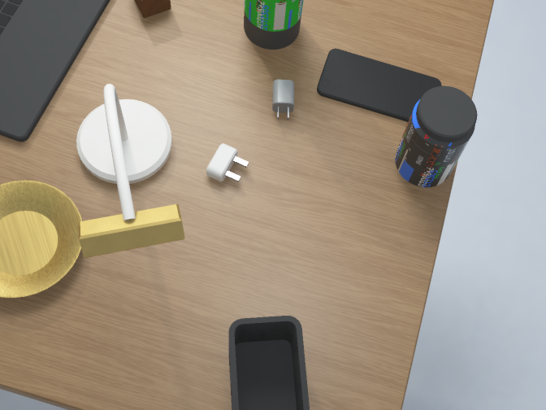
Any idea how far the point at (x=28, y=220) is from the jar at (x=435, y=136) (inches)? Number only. 18.9
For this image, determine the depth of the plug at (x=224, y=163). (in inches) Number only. 38.1
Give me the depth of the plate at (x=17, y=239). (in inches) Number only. 36.7
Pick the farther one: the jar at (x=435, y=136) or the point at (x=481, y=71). point at (x=481, y=71)
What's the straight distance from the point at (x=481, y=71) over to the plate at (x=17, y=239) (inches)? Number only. 52.6
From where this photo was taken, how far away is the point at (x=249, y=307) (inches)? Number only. 36.1
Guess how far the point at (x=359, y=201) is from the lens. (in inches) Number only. 38.5
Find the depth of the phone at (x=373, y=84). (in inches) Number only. 40.9
